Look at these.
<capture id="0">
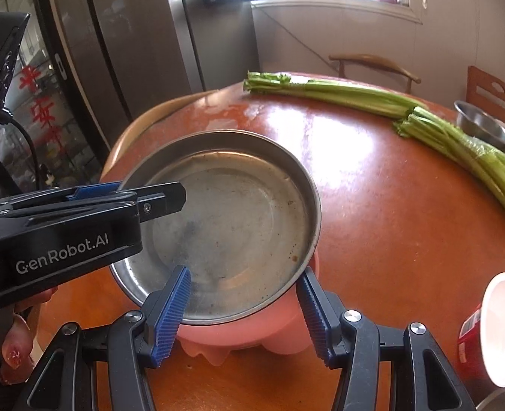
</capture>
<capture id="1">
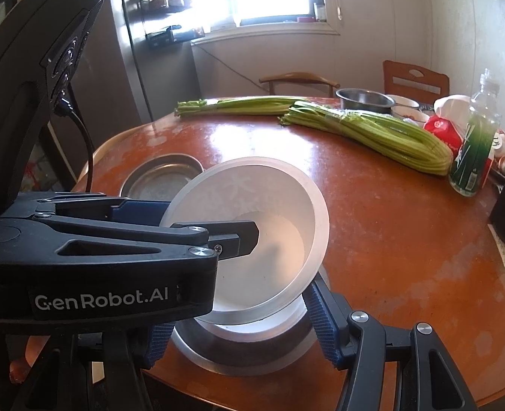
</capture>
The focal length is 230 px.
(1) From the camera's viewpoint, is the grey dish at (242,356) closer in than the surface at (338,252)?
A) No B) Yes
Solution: B
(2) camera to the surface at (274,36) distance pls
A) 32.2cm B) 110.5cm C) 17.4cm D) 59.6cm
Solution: B
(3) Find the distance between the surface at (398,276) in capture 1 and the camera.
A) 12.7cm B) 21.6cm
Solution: B
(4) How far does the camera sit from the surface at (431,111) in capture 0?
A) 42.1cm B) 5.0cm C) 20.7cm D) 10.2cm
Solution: A
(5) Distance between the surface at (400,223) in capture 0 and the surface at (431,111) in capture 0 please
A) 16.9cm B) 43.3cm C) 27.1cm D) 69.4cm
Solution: B
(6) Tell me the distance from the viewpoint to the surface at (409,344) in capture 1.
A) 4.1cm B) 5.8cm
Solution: B
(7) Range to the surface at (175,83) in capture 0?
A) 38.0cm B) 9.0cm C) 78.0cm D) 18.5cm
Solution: C
